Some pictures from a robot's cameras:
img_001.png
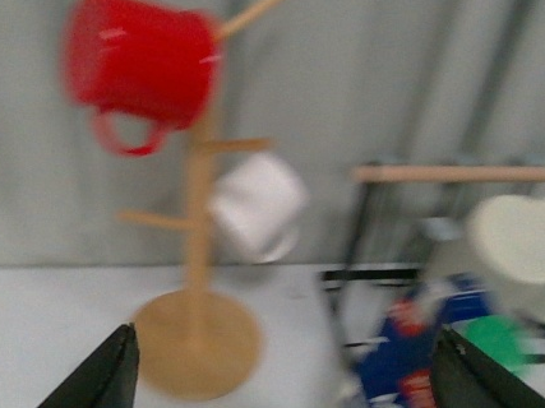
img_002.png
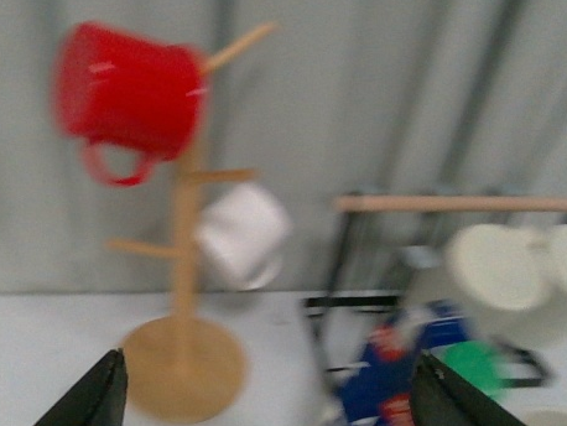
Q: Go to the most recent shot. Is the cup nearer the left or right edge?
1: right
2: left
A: 2
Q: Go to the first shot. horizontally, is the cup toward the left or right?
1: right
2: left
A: 2
